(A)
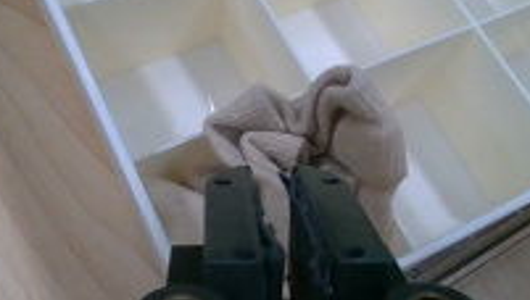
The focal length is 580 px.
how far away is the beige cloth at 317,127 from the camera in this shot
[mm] It's roughly 163 mm from the lens.
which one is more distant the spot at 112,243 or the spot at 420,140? The spot at 420,140, I'd say.
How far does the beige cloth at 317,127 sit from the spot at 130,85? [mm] The distance is about 92 mm.
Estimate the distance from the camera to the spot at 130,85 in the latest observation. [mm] Roughly 224 mm from the viewpoint.
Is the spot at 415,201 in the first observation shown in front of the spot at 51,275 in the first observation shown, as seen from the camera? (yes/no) No
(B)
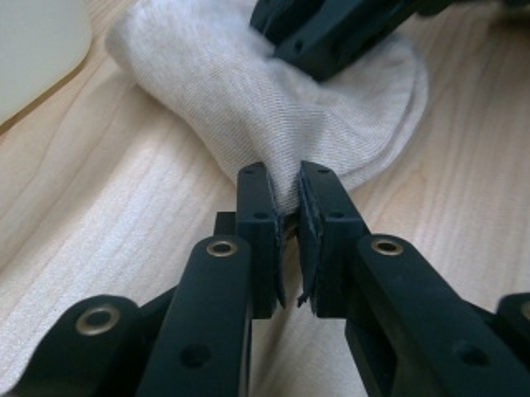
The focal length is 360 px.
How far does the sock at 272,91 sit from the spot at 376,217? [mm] Just about 54 mm.
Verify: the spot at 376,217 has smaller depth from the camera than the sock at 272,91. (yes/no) No
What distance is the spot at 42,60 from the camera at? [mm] The camera is 119 mm from the spot at 42,60.
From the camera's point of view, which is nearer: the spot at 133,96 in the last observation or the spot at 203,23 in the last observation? It's the spot at 203,23 in the last observation.
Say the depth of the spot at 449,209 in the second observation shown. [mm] The spot at 449,209 in the second observation shown sits about 123 mm away.
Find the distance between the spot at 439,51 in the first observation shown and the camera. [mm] The camera is 204 mm from the spot at 439,51 in the first observation shown.
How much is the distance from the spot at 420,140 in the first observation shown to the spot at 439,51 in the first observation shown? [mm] It comes to 42 mm.
